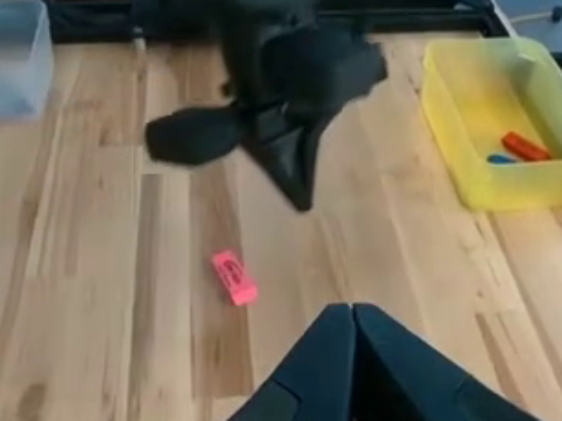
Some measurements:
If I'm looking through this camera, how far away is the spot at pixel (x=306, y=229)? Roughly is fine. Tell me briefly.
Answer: The spot at pixel (x=306, y=229) has a depth from the camera of 52 cm.
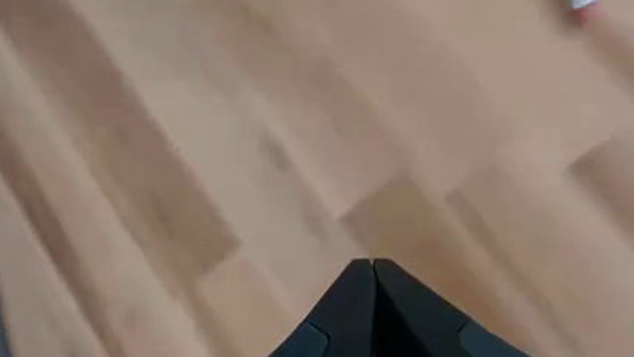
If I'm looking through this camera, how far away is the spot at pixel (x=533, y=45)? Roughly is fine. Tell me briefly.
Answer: The spot at pixel (x=533, y=45) has a depth from the camera of 22 cm.
